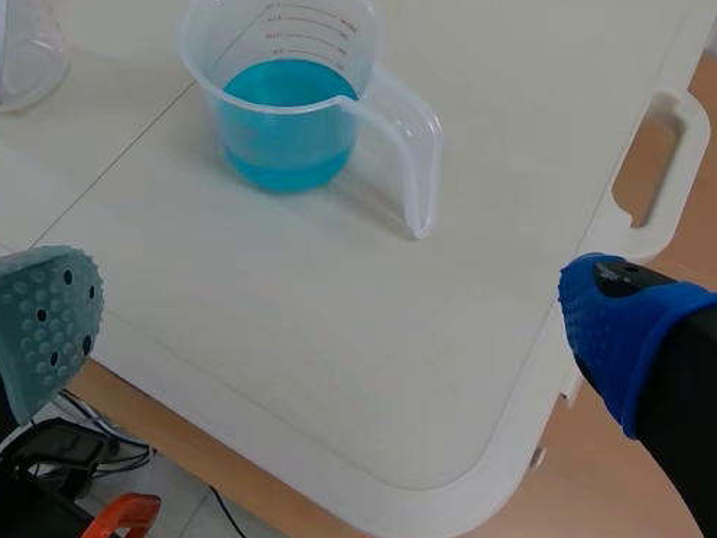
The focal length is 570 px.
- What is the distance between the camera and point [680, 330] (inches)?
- Depth: 3.2 inches.
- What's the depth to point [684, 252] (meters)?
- About 0.585 meters from the camera.
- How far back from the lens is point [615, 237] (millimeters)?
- Roughly 309 millimeters.
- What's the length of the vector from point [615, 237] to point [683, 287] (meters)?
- My estimate is 0.242 meters.
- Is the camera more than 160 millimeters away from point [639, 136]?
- yes
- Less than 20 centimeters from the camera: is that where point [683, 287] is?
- yes
